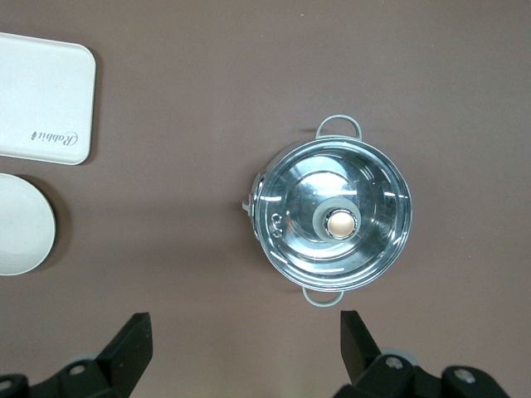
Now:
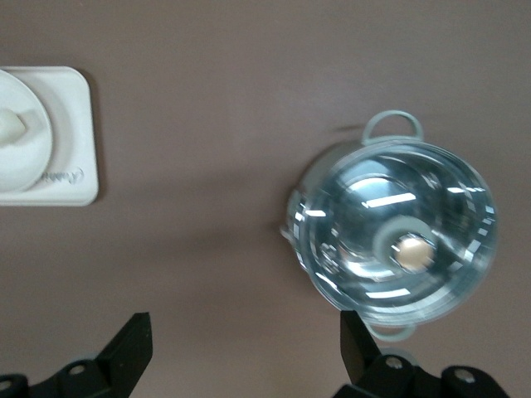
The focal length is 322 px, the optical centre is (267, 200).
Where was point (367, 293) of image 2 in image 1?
[307, 264]
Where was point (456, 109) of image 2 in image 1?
[397, 126]
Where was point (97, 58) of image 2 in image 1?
[105, 41]
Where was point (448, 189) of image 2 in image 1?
[381, 185]
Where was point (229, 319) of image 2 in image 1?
[188, 284]
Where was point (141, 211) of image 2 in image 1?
[123, 177]
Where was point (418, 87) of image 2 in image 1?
[368, 103]
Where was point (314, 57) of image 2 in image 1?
[287, 67]
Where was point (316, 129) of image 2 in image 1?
[282, 126]
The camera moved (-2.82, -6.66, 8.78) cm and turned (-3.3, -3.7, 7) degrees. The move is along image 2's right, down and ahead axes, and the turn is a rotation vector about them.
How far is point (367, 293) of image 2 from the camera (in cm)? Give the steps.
Same point in image 1: (307, 264)
Lens distortion: small
Corrected for the turn = (307, 264) rotated by (3.3, 3.7, -7) degrees = (334, 239)
Parallax in y = 239 - 293 = -54 px
Pixels from centre = 239 - 200 = 39 px
Depth = (focal length * move down - pixels from centre * move ahead) / parallax = (322 * (-6.66) - 39 * 8.78) / (-54) = (-2144.52 - 342.42) / (-54) = -2486.94 / (-54) = 46.1 cm
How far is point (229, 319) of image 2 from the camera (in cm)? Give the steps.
Same point in image 1: (188, 284)
Lens distortion: small
Corrected for the turn = (188, 284) rotated by (3.3, 3.7, -7) degrees = (220, 271)
Parallax in y = 271 - 319 = -48 px
Pixels from centre = 271 - 200 = 71 px
Depth = (focal length * move down - pixels from centre * move ahead) / parallax = (322 * (-6.66) - 71 * 8.78) / (-48) = (-2144.52 - 623.38) / (-48) = -2767.9 / (-48) = 57.7 cm
